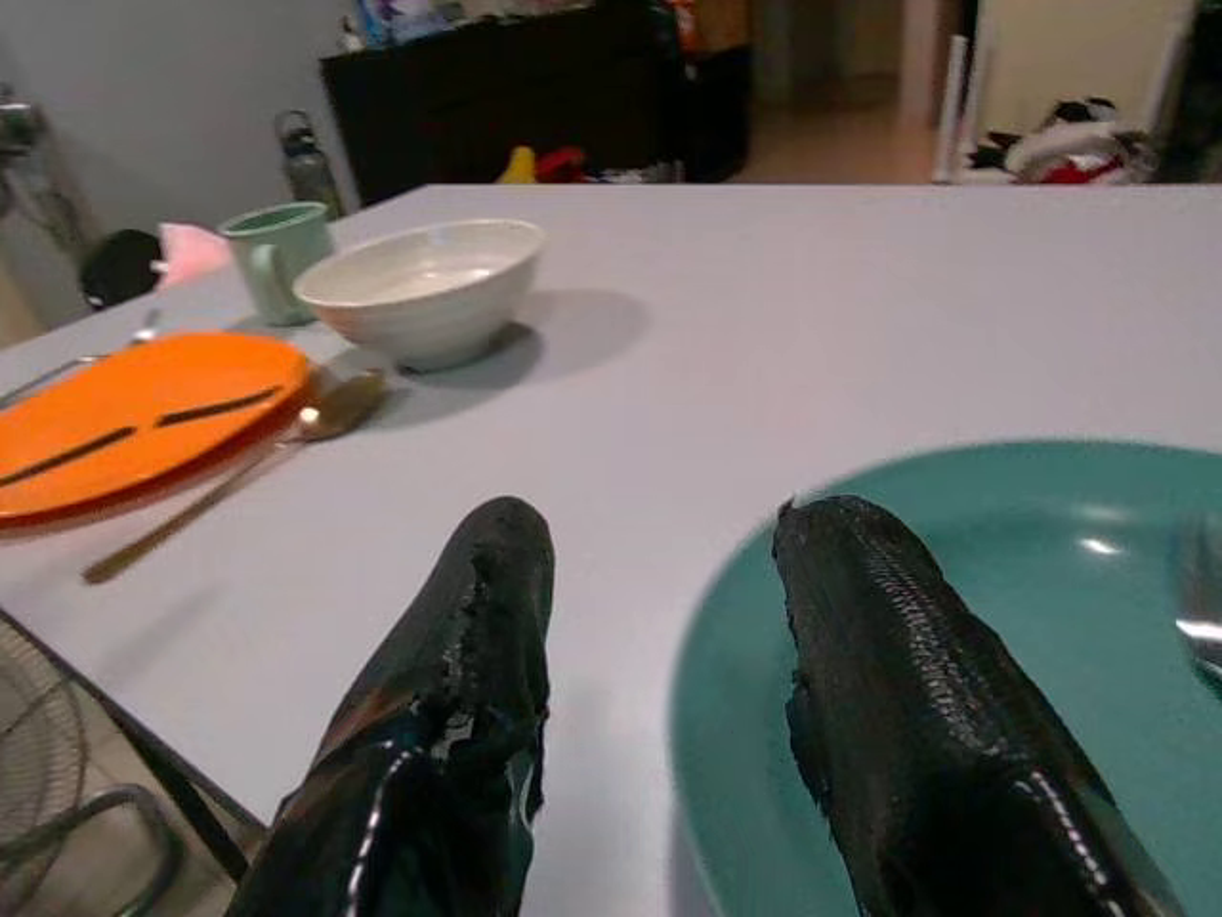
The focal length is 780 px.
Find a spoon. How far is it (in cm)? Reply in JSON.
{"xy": [354, 400], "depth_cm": 44.9}
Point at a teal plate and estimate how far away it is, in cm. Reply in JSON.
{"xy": [1051, 533], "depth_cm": 25.8}
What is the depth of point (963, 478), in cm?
25.9
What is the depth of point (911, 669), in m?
0.06
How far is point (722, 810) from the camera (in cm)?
17.9
